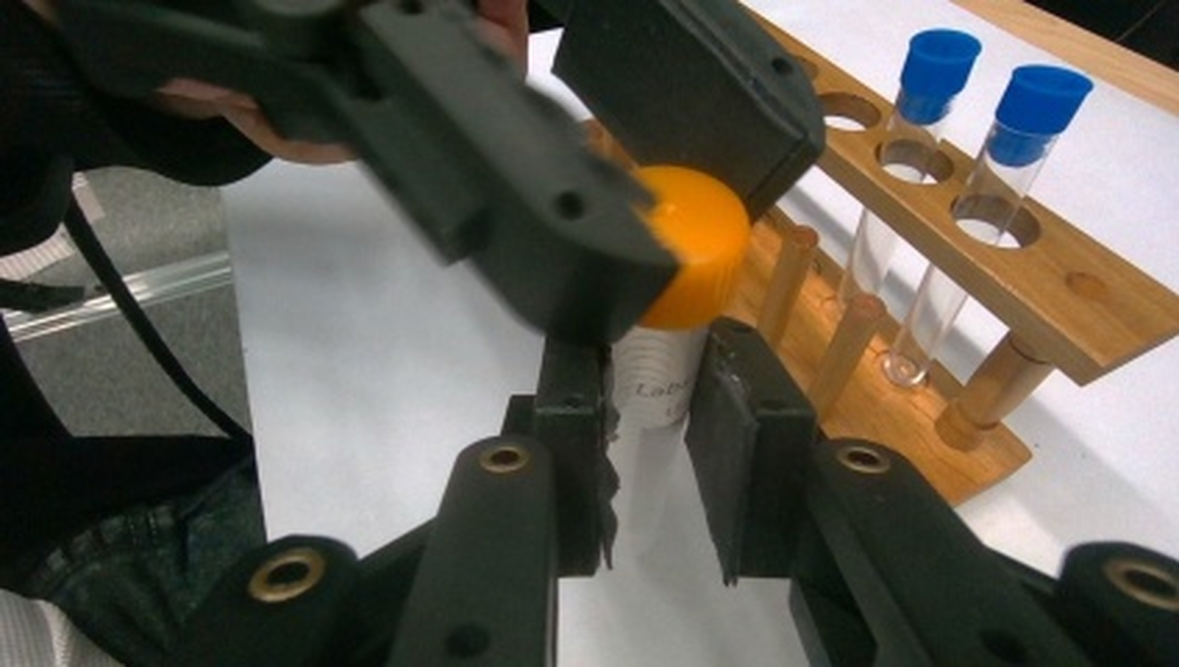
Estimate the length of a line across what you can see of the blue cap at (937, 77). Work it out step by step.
Physical size ~ 1.6 cm
Endpoints: (903, 61), (961, 88)
Size in the image = sqrt((961 - 903)**2 + (88 - 61)**2) = 64 px
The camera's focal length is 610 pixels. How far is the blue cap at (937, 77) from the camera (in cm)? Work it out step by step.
Distance from the camera = focal length * physical size / size in the image = 610 * 1.6 / 64 = 15.2 cm
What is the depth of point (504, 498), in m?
0.063
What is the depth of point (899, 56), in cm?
38.9
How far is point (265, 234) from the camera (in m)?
0.289
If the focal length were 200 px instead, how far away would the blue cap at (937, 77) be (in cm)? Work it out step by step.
Distance from the camera = focal length * physical size / size in the image = 200 * 1.6 / 64 = 5.0 cm
